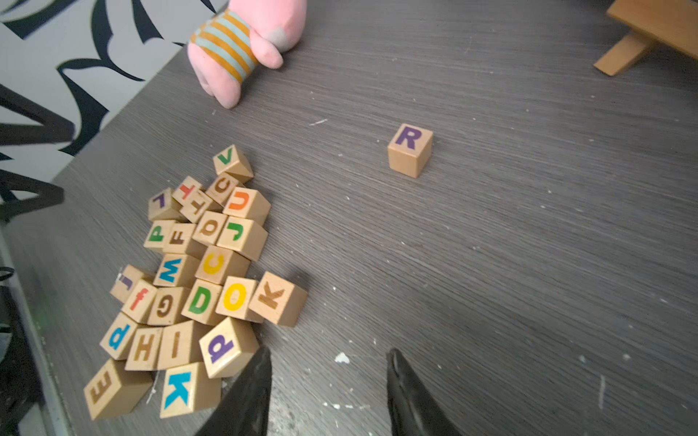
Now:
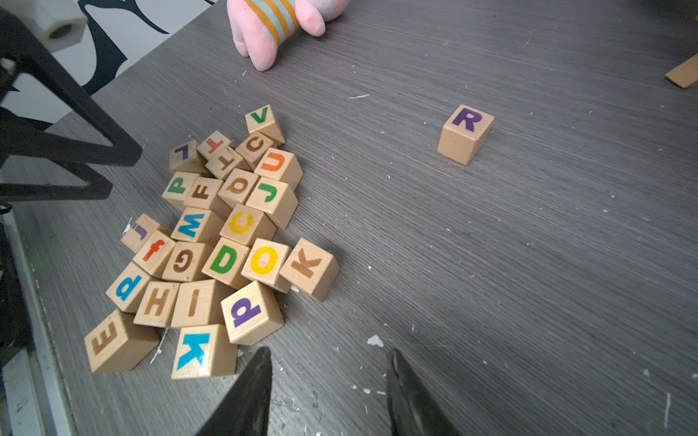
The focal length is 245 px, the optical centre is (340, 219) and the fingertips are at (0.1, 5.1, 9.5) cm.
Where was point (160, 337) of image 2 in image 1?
[153, 377]
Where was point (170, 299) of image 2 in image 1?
[155, 344]
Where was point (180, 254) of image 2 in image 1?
[162, 299]
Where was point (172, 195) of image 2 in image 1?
[152, 243]
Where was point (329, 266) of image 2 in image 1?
[292, 295]
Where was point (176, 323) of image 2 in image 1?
[161, 366]
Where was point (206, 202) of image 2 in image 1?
[182, 247]
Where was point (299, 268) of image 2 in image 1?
[265, 300]
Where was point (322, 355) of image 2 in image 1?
[296, 377]
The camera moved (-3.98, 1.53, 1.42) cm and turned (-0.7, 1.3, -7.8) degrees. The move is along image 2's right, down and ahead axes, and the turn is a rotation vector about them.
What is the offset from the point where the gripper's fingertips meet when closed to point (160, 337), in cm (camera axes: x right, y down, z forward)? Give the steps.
Match in image 1: (153, 377)
Lens distortion: small
Corrected for the turn = (153, 377) rotated by (0.7, -1.3, 7.8) degrees = (126, 348)
Disparity in x = 126 − 160 = -34 px
Pixels from centre = 126 − 340 = -214 px
Depth = (focal length × move right − pixels from centre × move ahead) ÷ disparity = (245 × (-3.98) − (-214) × 1.42) ÷ (-34) = (-975.1 − (-303.88)) ÷ (-34) = -671.22 ÷ (-34) = 19.7 cm
Right of the camera ≈ -14.5 cm
Down from the camera ≈ 8.9 cm
Offset = (right, down, depth) − fingertips = (-14.5, 8.9, 19.7) − (0.1, 5.1, 9.5) = (-14.6, 3.8, 10.2) cm
Between the fingers? no
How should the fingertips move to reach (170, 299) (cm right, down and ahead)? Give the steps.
Match in image 1: (155, 344)
Lens distortion: small
Corrected for the turn = (155, 344) rotated by (0.7, -1.3, 7.8) degrees = (132, 316)
Disparity in x = 132 − 170 = -38 px
Pixels from centre = 132 − 340 = -208 px
Depth = (focal length × move right − pixels from centre × move ahead) ÷ disparity = (245 × (-3.98) − (-208) × 1.42) ÷ (-38) = (-975.1 − (-295.36)) ÷ (-38) = -679.74 ÷ (-38) = 17.9 cm
Right of the camera ≈ -12.4 cm
Down from the camera ≈ 5.5 cm
Offset = (right, down, depth) − fingertips = (-12.4, 5.5, 17.9) − (0.1, 5.1, 9.5) = (-12.5, 0.4, 8.4) cm
Between the fingers? no
